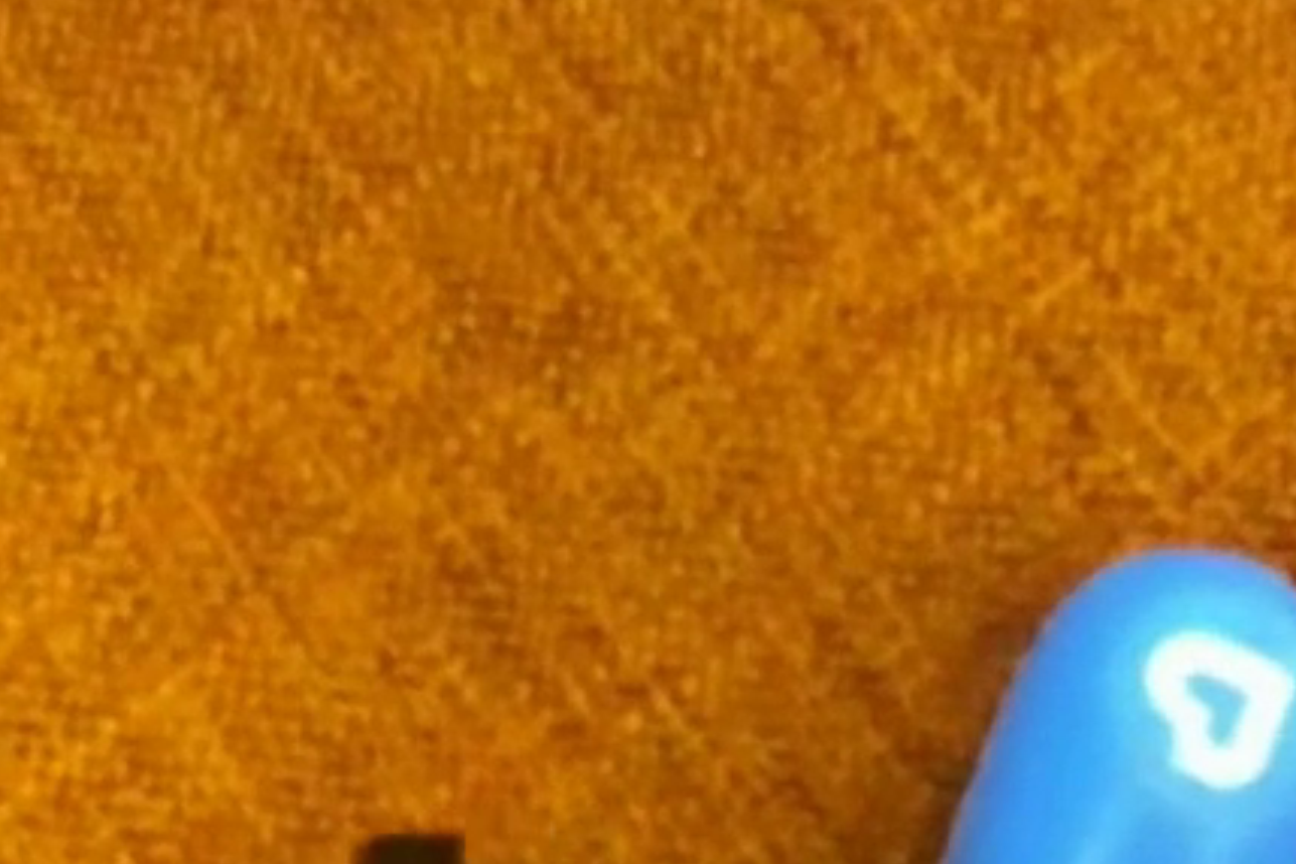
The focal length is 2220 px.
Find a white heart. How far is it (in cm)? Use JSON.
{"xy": [1270, 702], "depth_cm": 14.7}
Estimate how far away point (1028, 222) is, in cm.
17.3
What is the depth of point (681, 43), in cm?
17.8
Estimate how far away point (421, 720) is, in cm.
17.0
